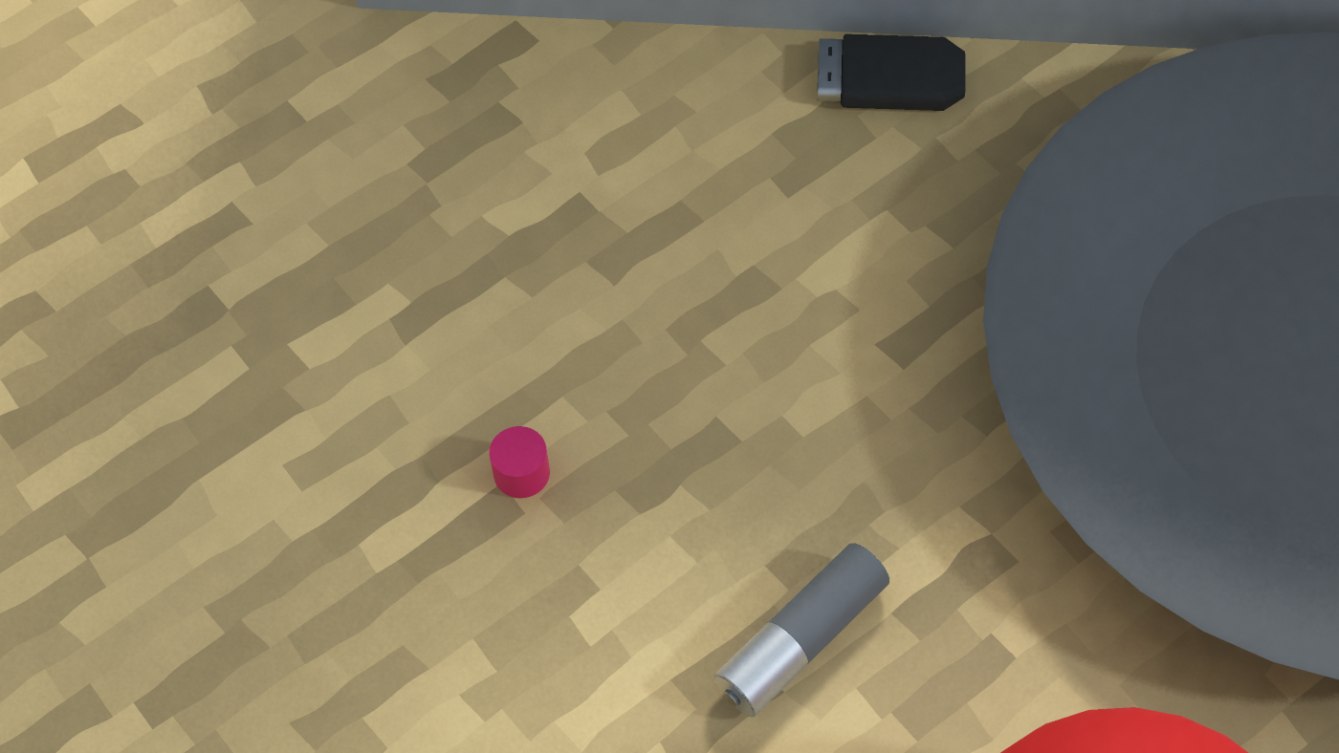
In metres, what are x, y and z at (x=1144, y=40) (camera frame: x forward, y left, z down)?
(0.626, -0.141, -0.100)

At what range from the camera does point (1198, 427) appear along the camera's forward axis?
557 millimetres

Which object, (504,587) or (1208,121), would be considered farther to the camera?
(1208,121)

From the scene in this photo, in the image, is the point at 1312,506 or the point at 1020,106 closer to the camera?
the point at 1312,506

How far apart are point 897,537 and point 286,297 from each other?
0.183 meters

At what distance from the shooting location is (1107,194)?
1.915 feet

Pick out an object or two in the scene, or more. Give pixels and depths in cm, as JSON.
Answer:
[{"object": "plug", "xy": [890, 72], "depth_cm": 61.5}, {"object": "cap", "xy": [519, 462], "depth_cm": 54.7}]

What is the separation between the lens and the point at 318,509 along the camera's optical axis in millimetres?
556

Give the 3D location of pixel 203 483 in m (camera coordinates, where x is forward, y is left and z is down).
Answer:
(0.560, 0.124, 0.028)

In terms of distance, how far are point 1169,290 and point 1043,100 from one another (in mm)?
75

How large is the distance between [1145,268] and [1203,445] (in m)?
0.056

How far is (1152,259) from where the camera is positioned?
22.95 inches

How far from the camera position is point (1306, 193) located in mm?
594

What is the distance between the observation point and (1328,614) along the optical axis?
519 mm

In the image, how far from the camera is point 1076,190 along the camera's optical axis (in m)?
0.580

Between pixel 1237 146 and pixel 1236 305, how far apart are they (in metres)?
0.050

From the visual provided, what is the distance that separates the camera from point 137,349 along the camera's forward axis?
0.582 m
